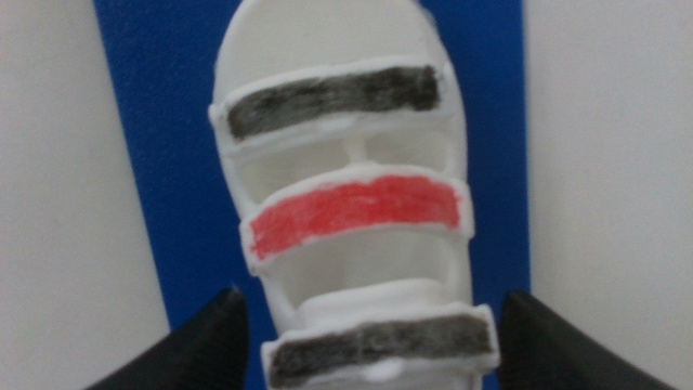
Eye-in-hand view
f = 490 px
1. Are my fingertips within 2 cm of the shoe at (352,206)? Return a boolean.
false
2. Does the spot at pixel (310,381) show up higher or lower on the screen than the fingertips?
lower
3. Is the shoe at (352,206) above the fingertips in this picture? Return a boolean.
true
